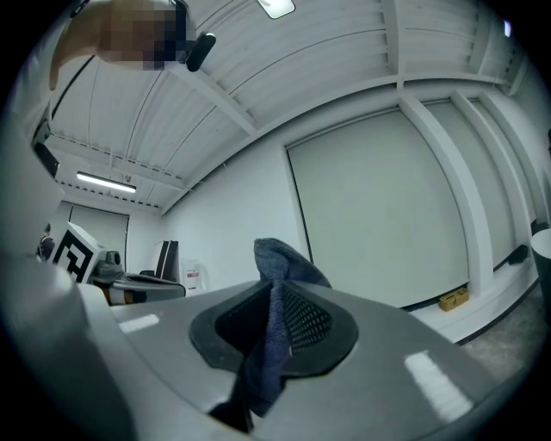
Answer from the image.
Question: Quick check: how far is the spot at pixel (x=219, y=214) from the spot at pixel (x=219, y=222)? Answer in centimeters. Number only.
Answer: 12.2

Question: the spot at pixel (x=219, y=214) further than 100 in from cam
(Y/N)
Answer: N.

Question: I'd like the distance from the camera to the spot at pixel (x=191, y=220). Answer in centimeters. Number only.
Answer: 206.1

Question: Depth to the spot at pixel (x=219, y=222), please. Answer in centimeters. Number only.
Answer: 165.6

